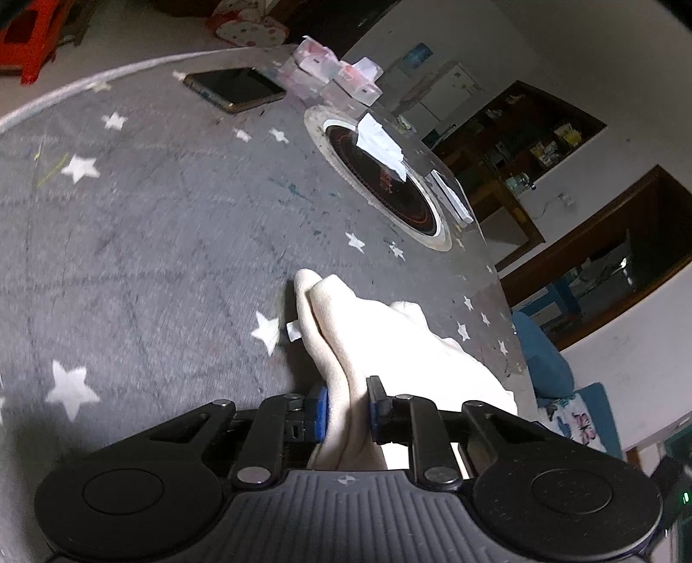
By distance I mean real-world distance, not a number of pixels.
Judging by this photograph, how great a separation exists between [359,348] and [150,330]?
0.103 m

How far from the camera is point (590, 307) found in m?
3.008

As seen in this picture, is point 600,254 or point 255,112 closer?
point 255,112

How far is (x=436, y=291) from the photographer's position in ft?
1.169

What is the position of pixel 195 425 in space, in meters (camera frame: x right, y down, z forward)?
(-0.043, 0.034, 0.079)

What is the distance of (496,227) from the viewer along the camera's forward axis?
2.740 metres

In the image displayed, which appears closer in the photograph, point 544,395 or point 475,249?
point 475,249

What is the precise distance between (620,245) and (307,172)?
3.906 meters

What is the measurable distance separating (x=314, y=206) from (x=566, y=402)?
1.631m

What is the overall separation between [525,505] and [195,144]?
0.277 meters

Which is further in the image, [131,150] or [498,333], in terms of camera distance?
[498,333]

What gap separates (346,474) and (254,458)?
0.84 inches

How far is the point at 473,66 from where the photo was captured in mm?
3392

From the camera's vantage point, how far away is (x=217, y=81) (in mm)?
268

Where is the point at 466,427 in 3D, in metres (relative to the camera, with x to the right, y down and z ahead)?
(0.035, 0.036, 0.086)

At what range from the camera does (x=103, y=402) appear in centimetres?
9.5

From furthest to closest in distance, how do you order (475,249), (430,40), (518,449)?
(430,40)
(475,249)
(518,449)

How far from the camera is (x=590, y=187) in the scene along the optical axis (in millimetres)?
1971

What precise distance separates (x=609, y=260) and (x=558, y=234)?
1485mm

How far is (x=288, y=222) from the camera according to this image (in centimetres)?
23.7

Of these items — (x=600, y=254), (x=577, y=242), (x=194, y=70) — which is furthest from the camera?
(x=600, y=254)

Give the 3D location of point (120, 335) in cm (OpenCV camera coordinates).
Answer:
(-9.9, 1.3, 11.4)

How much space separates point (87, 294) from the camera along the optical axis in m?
0.109
